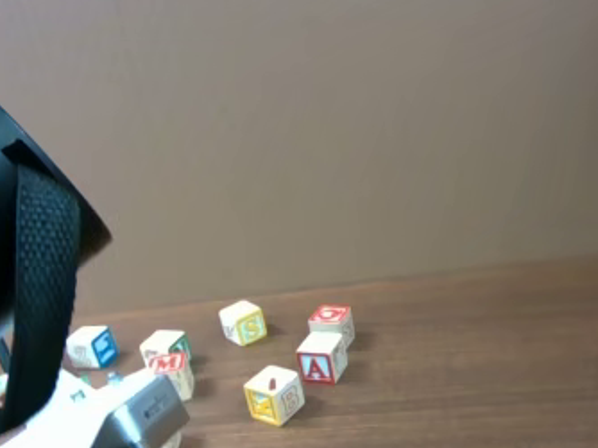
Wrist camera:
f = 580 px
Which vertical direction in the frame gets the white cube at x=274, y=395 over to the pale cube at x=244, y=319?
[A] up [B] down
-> A
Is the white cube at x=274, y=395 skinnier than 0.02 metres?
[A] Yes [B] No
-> B
